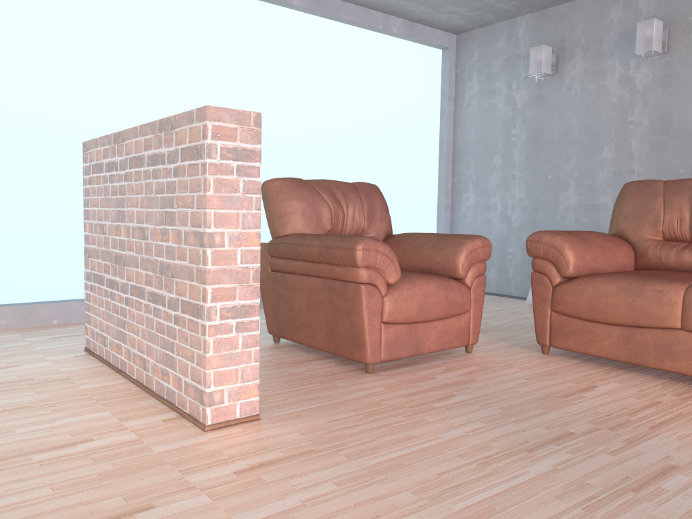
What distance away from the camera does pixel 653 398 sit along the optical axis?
2.43 m

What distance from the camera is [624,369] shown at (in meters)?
2.88

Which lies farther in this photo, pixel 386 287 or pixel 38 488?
pixel 386 287

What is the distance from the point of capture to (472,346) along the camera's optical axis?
3.17 metres

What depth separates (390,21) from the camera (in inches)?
207

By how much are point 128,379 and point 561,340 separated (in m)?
2.10

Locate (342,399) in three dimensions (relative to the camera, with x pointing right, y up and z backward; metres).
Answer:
(-0.01, -0.55, -2.35)

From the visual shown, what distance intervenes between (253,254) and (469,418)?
963 millimetres

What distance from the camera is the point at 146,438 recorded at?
1.90 m

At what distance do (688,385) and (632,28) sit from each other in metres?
2.99

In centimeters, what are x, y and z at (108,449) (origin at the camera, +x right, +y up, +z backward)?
(-72, -57, -181)

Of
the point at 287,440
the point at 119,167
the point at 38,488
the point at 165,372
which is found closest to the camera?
the point at 38,488

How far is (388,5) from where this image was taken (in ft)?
16.4

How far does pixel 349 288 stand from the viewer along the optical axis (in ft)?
8.84

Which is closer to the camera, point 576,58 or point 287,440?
point 287,440

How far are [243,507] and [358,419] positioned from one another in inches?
28.2

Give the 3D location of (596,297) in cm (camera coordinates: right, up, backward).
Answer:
(121, -18, -289)

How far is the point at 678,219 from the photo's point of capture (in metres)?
3.27

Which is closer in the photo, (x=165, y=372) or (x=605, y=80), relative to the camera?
(x=165, y=372)

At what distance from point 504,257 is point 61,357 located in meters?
3.82

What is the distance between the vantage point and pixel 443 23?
5.47 metres

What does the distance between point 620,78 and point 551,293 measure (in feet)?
7.69

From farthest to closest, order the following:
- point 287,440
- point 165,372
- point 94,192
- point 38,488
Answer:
point 94,192 > point 165,372 > point 287,440 > point 38,488
